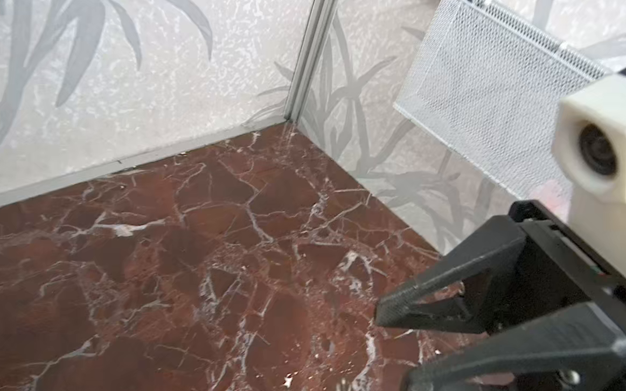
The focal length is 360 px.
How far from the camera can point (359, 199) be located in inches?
29.13

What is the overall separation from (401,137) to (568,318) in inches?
25.73

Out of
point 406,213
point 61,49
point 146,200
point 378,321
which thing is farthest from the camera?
point 406,213

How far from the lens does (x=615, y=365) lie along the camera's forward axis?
122 mm

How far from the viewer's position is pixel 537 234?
0.546ft

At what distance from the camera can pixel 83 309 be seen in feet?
1.404

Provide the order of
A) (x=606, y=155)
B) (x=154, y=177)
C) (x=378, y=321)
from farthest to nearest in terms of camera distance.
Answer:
(x=154, y=177)
(x=378, y=321)
(x=606, y=155)

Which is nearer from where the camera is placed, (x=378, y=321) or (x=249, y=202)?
(x=378, y=321)

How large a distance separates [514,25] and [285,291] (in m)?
0.514

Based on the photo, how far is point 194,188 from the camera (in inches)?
24.19

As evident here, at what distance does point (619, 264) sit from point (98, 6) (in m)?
0.581

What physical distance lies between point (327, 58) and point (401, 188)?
309 mm

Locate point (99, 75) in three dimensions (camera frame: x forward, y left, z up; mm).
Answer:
(539, 290, 151)

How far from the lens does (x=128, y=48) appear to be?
1.797 ft

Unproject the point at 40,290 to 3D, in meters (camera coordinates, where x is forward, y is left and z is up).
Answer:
(0.430, 0.306, -0.102)

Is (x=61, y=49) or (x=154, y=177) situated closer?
(x=61, y=49)

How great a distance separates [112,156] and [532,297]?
636mm

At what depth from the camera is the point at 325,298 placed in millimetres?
539

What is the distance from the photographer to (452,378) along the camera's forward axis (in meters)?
0.135

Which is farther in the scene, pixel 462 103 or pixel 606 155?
pixel 462 103

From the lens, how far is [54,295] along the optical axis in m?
0.431

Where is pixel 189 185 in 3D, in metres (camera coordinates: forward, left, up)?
(0.616, 0.198, 0.013)

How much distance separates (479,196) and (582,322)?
60.8cm
